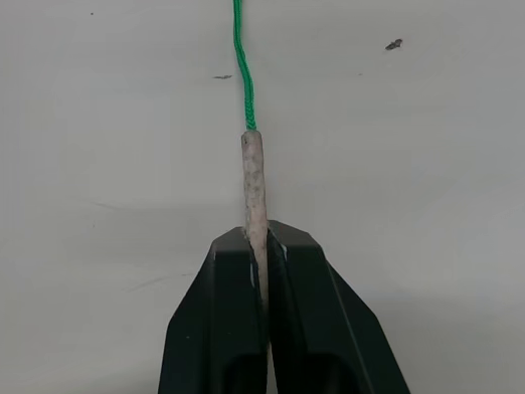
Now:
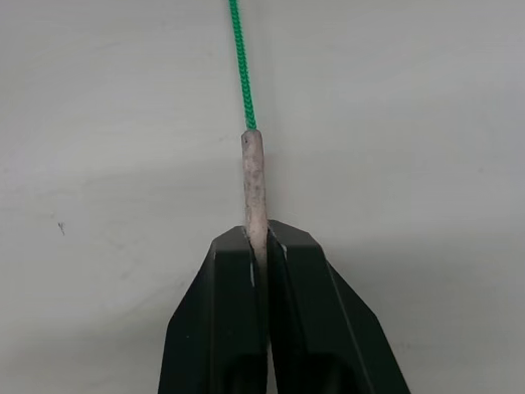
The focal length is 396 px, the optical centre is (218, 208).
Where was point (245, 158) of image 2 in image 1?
moved
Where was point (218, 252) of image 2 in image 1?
on the gripper
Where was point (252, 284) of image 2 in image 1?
on the gripper
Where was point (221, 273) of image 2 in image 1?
on the gripper
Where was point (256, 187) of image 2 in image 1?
moved
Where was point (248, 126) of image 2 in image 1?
moved
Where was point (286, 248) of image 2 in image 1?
on the gripper
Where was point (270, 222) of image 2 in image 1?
on the gripper
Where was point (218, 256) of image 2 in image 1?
on the gripper
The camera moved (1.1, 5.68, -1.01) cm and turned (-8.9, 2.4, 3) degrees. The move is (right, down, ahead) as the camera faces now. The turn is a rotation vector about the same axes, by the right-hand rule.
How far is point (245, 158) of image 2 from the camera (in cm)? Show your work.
Match in image 1: it moved, so can't triangulate
Depth by eye ~ 10.2 cm
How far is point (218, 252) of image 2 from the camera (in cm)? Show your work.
Match in image 1: it moves with the camera, so can't triangulate
Depth by eye ~ 7.7 cm
